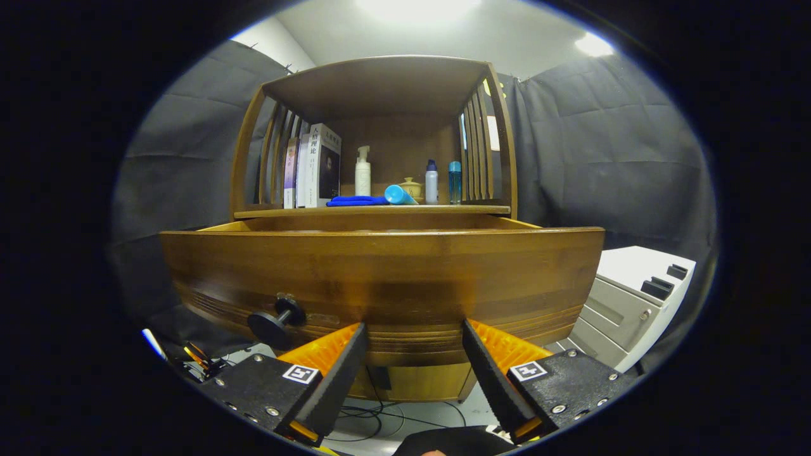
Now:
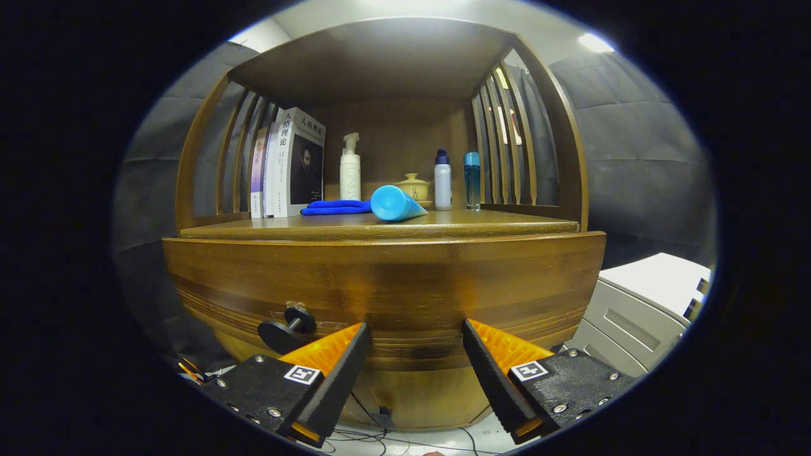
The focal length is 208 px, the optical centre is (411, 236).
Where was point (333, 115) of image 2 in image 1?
[347, 128]
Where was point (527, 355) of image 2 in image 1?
on the gripper
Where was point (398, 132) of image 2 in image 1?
[402, 143]
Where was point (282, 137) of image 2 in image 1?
[312, 147]
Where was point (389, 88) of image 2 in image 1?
[395, 104]
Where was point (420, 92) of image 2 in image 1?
[421, 108]
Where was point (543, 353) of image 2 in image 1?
on the gripper
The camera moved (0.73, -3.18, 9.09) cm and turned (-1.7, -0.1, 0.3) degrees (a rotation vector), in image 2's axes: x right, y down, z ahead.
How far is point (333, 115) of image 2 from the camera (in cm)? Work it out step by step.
Same point in image 1: (347, 128)
Lens distortion: too large to triangulate
Depth ≈ 48.3 cm
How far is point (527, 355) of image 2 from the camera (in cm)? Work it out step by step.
Same point in image 1: it moves with the camera, so can't triangulate
Depth ≈ 7.8 cm
